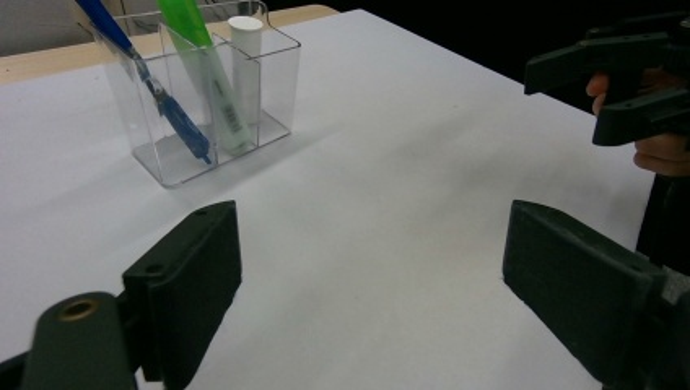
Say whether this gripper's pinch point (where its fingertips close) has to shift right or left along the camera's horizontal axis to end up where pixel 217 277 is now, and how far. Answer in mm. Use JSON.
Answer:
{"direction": "left", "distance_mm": 39}

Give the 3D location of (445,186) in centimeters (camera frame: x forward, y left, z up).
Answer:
(32.3, -9.1, 0.8)

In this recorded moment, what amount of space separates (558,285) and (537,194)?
296 millimetres

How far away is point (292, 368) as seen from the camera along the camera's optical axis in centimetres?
19.0

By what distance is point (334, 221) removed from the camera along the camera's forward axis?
0.883 ft

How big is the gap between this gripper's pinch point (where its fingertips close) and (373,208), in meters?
0.17

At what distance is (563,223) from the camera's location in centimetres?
8.0

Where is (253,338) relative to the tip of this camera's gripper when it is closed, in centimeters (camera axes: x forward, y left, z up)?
(8.4, 6.1, -7.3)

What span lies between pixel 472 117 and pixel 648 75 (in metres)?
0.18

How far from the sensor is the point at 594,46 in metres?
0.23

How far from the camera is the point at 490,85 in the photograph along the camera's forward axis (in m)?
0.50

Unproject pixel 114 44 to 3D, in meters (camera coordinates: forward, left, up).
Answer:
(0.199, 0.131, 0.086)

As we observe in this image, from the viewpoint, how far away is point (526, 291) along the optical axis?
3.47 inches

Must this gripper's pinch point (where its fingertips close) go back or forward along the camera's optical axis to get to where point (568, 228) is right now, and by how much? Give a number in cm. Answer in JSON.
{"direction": "back", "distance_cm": 3.6}

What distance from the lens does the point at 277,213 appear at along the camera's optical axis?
0.27 metres

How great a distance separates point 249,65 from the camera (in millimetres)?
250

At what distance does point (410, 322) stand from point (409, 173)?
0.484 feet

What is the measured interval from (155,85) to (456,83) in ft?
1.28

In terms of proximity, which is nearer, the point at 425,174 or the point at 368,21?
the point at 425,174

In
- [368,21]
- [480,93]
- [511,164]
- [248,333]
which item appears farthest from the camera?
[368,21]

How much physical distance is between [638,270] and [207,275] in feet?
0.27

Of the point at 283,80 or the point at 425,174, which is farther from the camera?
the point at 425,174

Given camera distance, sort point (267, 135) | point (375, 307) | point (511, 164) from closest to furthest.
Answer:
point (375, 307) → point (267, 135) → point (511, 164)

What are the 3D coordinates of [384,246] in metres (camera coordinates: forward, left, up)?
(0.261, -0.029, -0.037)

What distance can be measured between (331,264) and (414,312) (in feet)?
0.21

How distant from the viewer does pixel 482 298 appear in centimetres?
24.3

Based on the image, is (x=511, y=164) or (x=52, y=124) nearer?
(x=52, y=124)
